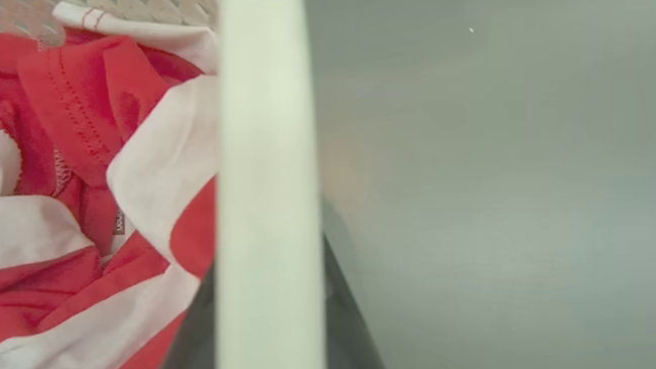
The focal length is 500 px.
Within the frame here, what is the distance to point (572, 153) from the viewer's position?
199 millimetres

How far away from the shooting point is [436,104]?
209 millimetres

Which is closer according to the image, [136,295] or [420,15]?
[136,295]

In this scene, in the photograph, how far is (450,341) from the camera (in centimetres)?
19.6

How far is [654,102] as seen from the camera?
197 mm

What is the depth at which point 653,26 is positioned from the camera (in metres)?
0.201

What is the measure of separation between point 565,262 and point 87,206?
189 mm

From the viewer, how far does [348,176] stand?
21.1cm

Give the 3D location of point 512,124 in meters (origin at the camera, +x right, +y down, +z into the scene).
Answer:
(0.073, -0.023, 0.204)

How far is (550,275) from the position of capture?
0.194 meters

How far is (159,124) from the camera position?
16.4 centimetres

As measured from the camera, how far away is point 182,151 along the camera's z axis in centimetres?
16.2

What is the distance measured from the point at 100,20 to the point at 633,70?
0.675ft

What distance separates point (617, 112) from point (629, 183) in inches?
1.10

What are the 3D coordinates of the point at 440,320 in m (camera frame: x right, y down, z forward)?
(0.045, 0.054, 0.197)

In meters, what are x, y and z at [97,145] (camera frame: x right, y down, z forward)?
(-0.087, -0.015, 0.182)

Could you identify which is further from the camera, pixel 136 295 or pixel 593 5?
pixel 593 5

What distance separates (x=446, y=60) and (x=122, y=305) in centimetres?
15.7

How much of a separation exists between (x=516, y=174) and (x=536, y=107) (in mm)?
28

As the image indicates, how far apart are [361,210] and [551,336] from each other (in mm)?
88
